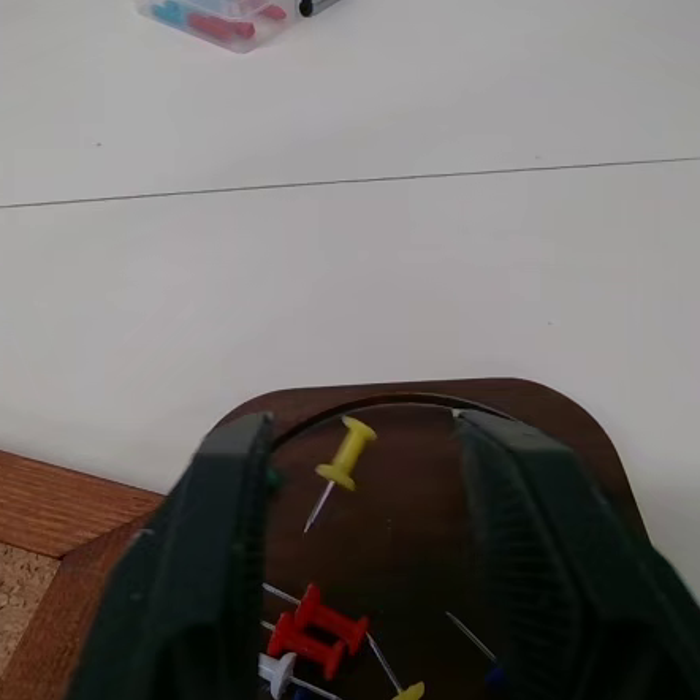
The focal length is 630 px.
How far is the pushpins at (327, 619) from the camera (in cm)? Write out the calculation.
Real span ≈ 2.2 cm
Edges: (279, 589), (361, 640)
Span in pixels = √((361 - 279)² + (640 - 589)²) = 97 px
Depth = focal length × real span / span in pixels = 630 × 2.2 / 97 = 14.3 cm
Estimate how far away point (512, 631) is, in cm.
7.5
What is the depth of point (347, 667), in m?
0.14
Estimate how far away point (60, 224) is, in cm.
23.1
